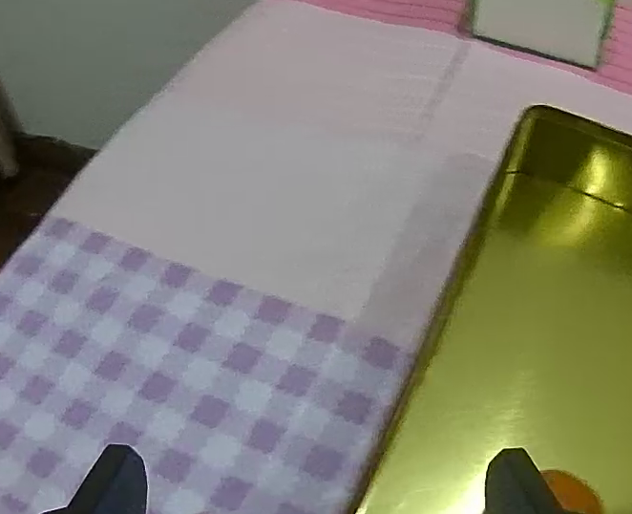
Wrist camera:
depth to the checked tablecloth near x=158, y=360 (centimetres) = 24.1
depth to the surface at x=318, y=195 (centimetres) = 29.6
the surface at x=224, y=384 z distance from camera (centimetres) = 23.3
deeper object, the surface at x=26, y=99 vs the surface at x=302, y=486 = surface at x=26, y=99
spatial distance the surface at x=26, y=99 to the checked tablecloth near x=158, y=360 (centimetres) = 88.9
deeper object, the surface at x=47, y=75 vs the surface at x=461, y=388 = surface at x=47, y=75
